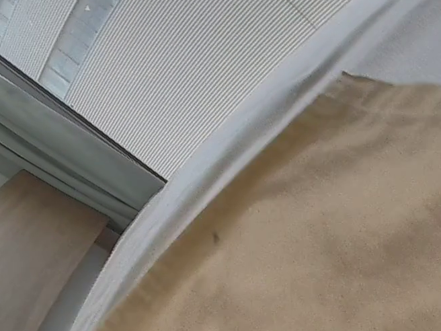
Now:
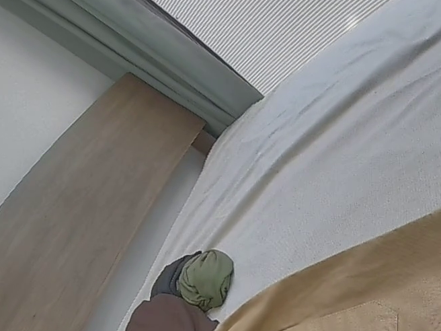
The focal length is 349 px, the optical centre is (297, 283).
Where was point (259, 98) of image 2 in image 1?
[162, 187]
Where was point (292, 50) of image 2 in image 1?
[192, 130]
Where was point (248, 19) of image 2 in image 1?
[142, 100]
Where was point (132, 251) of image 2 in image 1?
out of view
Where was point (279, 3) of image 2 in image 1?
[172, 79]
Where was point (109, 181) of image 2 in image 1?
out of view
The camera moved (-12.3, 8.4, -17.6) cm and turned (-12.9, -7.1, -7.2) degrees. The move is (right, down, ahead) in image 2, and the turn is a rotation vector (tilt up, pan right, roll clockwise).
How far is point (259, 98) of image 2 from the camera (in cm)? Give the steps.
Match in image 1: (162, 187)
Lens distortion: too large to triangulate
Depth ≈ 126.1 cm
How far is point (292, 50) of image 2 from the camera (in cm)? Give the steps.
Match in image 1: (192, 130)
Lens distortion: too large to triangulate
Depth ≈ 114.2 cm
